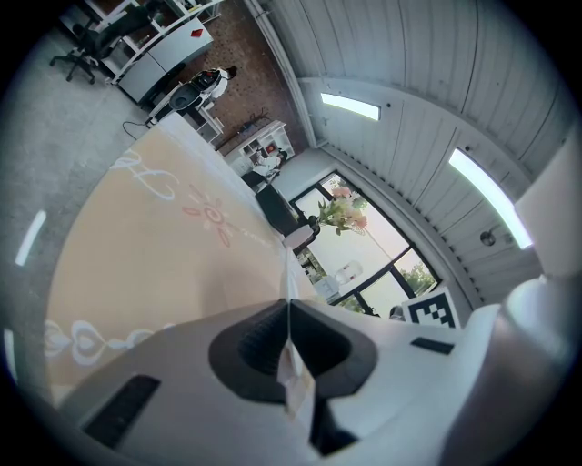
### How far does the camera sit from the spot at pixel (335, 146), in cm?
309 centimetres

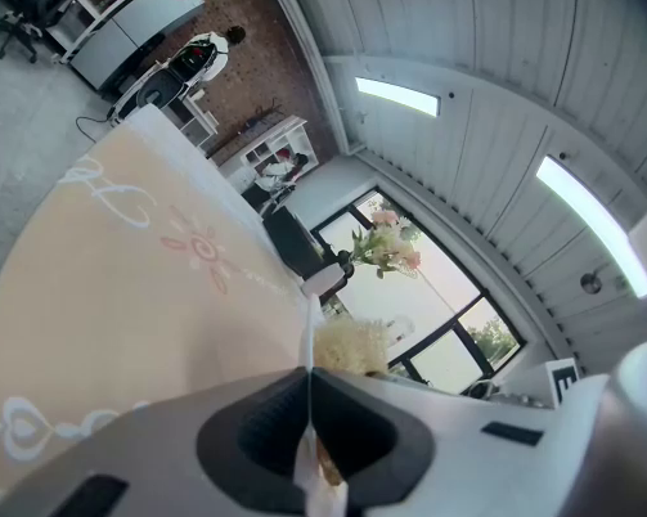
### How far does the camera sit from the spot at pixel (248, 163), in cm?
280 centimetres

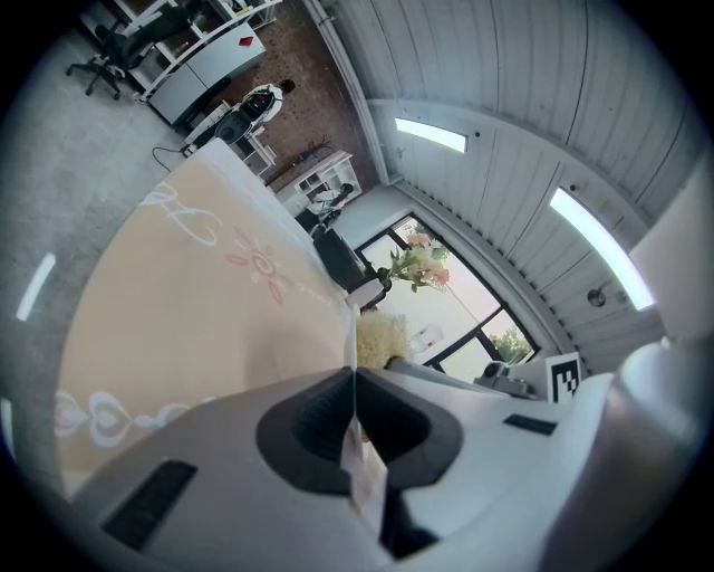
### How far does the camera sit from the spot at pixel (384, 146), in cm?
287 centimetres

